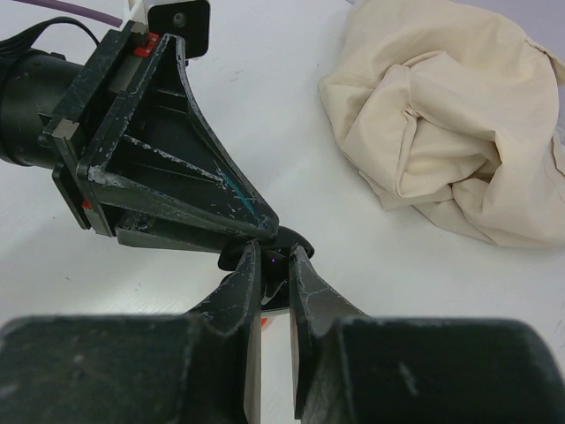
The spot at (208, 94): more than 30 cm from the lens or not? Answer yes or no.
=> Yes.
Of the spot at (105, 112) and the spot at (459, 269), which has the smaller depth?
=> spot at (105, 112)
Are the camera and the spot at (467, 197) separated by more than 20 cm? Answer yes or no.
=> Yes.
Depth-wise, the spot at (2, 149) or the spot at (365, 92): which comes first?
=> spot at (2, 149)
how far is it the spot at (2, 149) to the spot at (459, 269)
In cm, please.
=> 39.8
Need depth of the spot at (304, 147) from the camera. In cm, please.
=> 41.6
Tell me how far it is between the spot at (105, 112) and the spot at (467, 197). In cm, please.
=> 33.0
